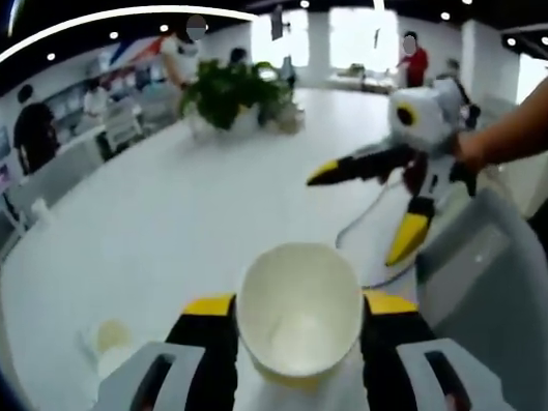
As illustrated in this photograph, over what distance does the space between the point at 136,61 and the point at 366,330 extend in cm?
594.1

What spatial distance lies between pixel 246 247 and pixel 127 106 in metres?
2.94

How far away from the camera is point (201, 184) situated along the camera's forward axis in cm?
54.1

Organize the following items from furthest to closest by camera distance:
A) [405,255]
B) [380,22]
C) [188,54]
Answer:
[380,22] > [188,54] > [405,255]

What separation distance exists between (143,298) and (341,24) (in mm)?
5786

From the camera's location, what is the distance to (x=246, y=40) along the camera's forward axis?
4.82m

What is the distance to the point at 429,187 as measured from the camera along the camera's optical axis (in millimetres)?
165

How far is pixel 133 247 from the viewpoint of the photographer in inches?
14.61

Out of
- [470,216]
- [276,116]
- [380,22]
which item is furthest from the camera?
[380,22]

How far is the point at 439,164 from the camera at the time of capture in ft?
0.57

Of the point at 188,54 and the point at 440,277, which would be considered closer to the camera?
the point at 440,277

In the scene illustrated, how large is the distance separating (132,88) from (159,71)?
30.53 inches

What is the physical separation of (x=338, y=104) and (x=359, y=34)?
4382 millimetres

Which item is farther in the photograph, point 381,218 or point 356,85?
point 356,85

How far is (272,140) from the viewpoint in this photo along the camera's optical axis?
74.8cm

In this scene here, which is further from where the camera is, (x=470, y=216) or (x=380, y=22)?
(x=380, y=22)

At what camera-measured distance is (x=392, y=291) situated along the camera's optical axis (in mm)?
254

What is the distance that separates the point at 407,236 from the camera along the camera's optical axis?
0.15m

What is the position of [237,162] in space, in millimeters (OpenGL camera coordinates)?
(-105, 125, -625)

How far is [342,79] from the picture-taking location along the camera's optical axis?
2919 mm

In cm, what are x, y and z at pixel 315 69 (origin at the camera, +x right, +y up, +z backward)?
(96.4, 336.4, -467.4)

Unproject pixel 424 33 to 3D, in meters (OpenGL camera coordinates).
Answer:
(3.196, 3.816, -2.868)

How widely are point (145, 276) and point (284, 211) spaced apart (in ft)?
0.93
